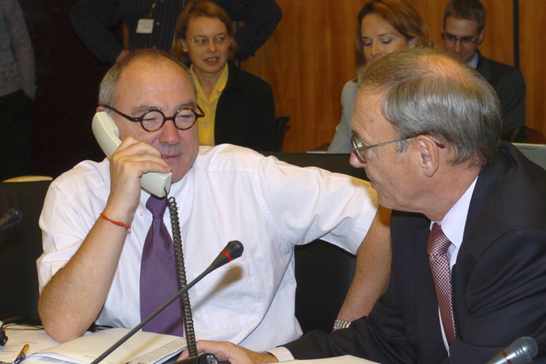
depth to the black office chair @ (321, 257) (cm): 203.6
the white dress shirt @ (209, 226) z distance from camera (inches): 76.1
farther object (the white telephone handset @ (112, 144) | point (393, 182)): white telephone handset @ (112, 144)
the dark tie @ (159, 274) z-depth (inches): 72.3
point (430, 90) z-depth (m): 1.521
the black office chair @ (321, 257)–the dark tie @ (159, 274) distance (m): 0.392
